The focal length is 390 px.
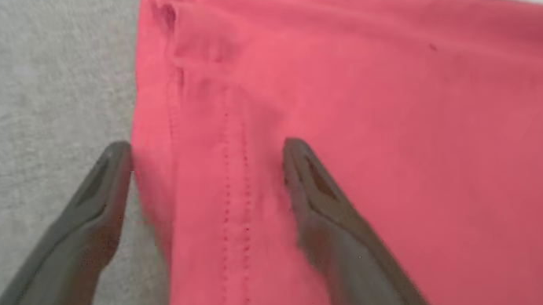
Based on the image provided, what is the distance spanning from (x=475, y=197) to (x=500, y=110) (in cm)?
4.4

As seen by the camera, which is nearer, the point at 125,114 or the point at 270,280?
the point at 270,280

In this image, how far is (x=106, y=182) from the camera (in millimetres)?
83

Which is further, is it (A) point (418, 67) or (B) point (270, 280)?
(A) point (418, 67)

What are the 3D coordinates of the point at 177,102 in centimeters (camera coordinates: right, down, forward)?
(-2.9, -1.5, 11.4)

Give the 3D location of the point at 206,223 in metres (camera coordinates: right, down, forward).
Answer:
(-0.017, 0.018, 0.099)

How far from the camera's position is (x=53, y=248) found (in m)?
0.067

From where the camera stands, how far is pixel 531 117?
152mm

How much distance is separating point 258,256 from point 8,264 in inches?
2.59

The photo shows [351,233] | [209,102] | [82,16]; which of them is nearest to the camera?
[351,233]

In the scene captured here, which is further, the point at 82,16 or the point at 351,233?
the point at 82,16

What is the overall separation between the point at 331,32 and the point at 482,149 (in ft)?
0.213

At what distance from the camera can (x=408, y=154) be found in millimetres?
129

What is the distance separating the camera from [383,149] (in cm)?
12.7

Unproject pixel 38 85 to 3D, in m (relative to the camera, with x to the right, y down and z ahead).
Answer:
(-0.078, -0.023, 0.117)

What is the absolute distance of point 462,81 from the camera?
0.153 meters

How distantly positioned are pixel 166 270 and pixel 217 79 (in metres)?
0.059

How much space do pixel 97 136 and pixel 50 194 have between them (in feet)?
0.074

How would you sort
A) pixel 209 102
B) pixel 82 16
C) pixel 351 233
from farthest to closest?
pixel 82 16 > pixel 209 102 > pixel 351 233

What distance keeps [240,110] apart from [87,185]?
5.1cm

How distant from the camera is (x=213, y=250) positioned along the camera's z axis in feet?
0.317

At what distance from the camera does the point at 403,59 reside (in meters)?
0.150

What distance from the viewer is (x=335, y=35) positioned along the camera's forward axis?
0.484 ft
